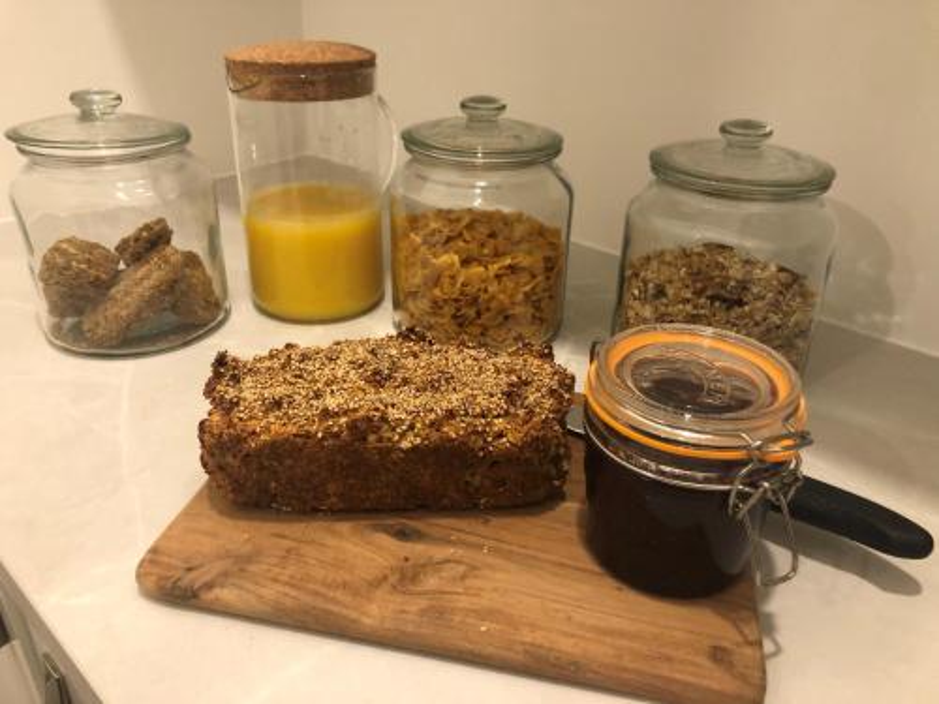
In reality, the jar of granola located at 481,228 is 11.9 cm wide.
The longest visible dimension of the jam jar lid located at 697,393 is 10.8 cm.
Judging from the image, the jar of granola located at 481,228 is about 16.7 cm long.
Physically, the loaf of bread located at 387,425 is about 19.8 cm in length.
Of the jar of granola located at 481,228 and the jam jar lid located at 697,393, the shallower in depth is the jam jar lid.
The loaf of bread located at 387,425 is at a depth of 63.5 cm.
